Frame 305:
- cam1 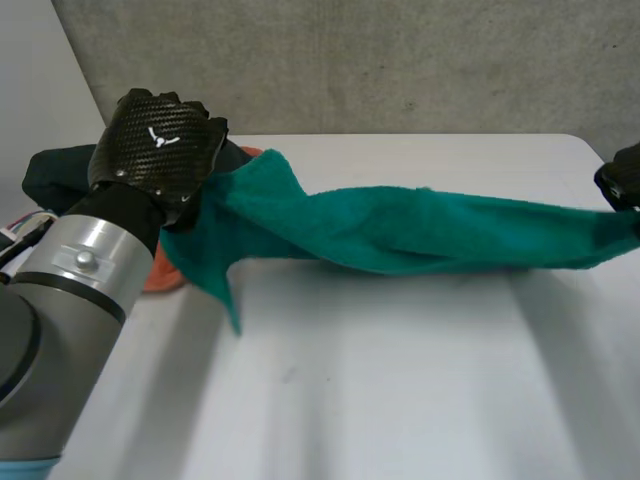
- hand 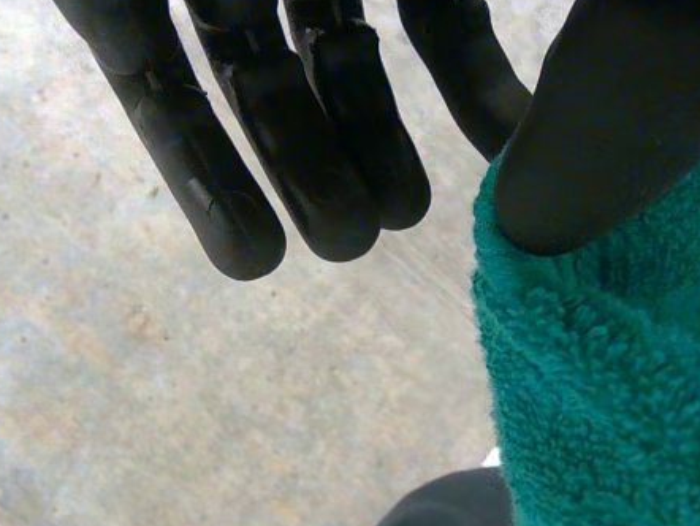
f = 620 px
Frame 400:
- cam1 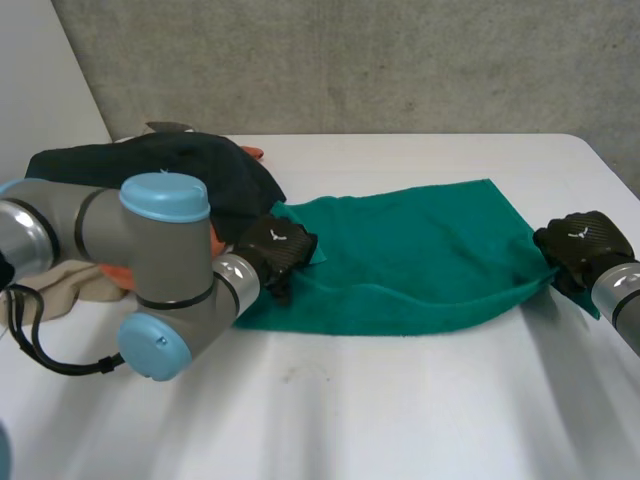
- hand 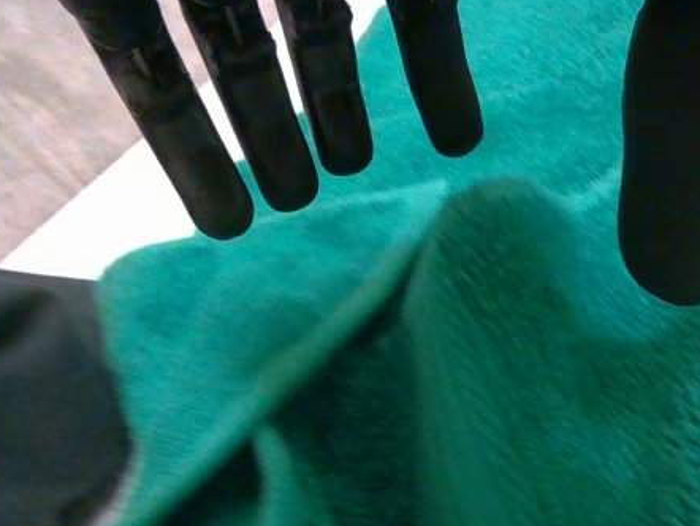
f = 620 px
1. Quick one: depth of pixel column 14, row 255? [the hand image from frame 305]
Approx. 68.4 cm
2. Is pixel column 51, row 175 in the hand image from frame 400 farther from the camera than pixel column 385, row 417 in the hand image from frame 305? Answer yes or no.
No
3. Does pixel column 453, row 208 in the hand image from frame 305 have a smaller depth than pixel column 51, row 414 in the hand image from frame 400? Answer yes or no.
No
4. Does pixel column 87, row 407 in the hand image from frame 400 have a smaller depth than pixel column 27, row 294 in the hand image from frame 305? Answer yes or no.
Yes
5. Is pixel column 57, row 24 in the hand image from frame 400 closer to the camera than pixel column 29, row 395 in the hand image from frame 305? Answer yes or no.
Yes
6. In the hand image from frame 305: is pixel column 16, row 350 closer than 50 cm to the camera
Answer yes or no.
No
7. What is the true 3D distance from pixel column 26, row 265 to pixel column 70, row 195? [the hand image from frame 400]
Approx. 10.5 cm
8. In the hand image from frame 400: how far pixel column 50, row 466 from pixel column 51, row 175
Approx. 45.4 cm
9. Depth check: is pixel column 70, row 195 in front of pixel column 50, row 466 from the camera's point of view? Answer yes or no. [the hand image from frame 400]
No
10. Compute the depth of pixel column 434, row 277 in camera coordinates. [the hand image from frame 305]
Approx. 74.1 cm
